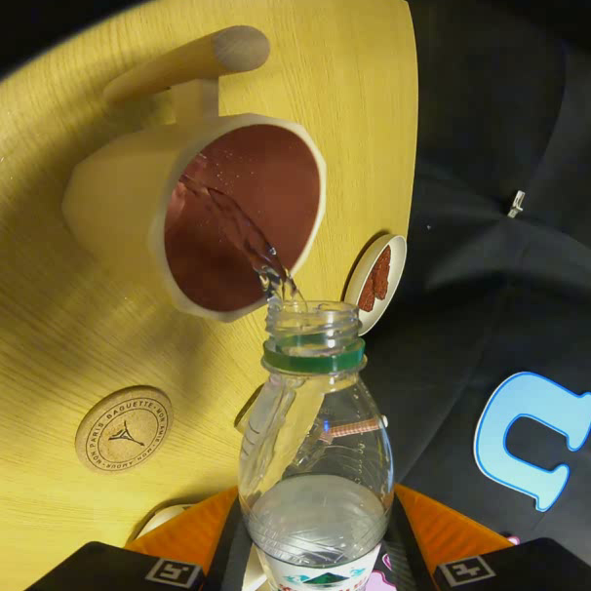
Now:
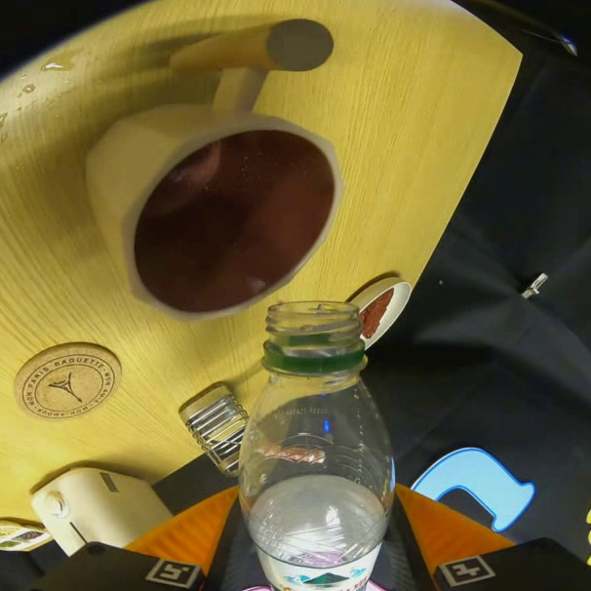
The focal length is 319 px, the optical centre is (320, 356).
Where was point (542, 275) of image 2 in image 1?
[519, 192]
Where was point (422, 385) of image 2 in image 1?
[452, 329]
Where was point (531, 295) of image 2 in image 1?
[517, 213]
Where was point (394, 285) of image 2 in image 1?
[388, 241]
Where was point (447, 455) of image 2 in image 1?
[499, 387]
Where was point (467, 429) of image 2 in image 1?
[508, 357]
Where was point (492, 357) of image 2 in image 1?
[506, 282]
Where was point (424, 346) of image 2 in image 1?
[438, 290]
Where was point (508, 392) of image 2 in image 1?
[534, 311]
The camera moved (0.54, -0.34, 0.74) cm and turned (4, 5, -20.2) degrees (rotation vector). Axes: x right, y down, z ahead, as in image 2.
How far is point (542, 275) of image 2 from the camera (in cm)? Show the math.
In image 1: (519, 192)
Lens distortion: too large to triangulate
Depth: about 74.4 cm
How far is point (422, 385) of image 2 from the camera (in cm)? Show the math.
In image 1: (452, 329)
Lens distortion: too large to triangulate
Depth: about 72.7 cm
